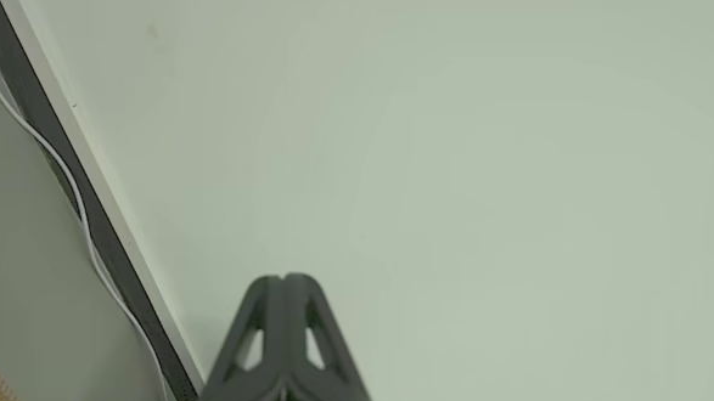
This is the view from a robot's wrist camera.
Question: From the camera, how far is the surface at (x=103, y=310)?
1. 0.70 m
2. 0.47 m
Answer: 1.

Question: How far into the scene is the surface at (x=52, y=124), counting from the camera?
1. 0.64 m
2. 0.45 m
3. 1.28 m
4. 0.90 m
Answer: 1.

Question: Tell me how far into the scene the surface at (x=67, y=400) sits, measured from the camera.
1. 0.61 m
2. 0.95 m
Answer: 1.

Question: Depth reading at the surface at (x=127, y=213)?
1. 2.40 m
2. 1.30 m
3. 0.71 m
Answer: 3.

